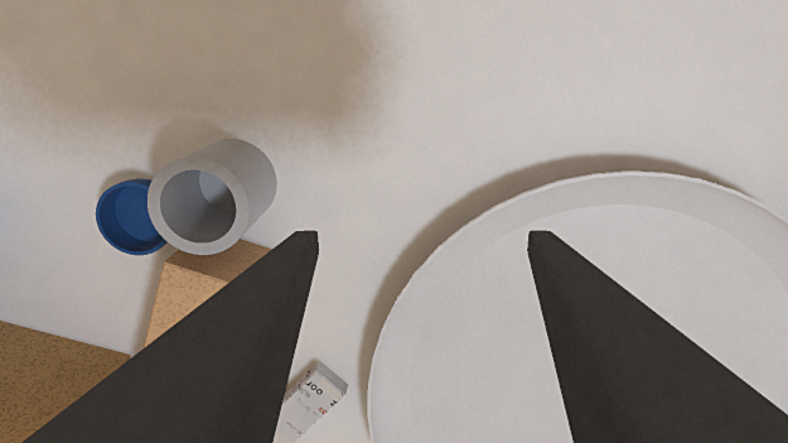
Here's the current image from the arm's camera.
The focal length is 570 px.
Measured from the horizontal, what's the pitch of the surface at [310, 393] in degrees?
0
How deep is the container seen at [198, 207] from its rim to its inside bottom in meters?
0.036
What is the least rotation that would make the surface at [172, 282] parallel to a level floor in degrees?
0
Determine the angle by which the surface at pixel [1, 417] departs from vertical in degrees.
0
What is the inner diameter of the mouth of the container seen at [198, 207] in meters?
0.029
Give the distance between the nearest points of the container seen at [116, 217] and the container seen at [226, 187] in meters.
0.006
